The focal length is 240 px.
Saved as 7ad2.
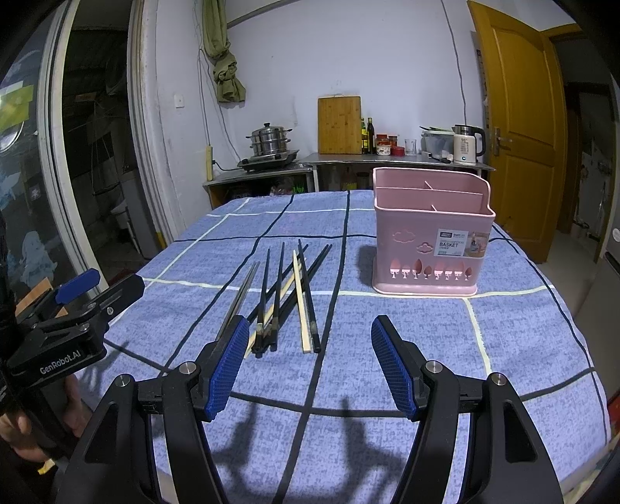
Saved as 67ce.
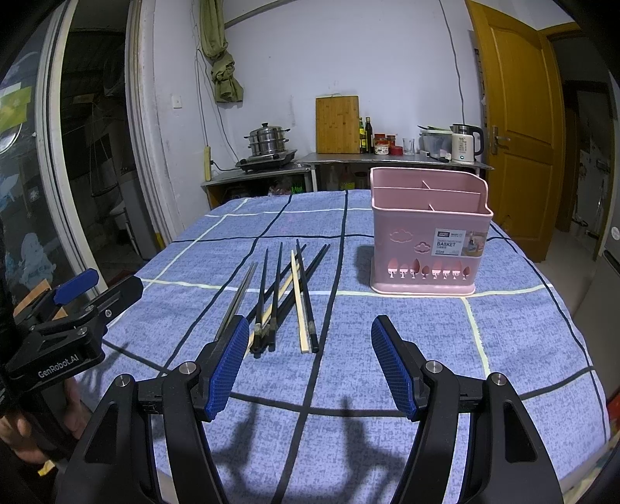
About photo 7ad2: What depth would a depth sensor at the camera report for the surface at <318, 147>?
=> 1606 mm
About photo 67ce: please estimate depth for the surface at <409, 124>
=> 1398 mm
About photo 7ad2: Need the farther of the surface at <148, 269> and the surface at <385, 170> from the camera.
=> the surface at <148, 269>
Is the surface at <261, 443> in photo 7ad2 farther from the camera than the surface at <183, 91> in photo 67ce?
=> nope
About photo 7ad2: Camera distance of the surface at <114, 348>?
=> 230 mm
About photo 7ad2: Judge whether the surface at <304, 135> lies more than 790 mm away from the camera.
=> yep
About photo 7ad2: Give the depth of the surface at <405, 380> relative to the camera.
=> 68 mm
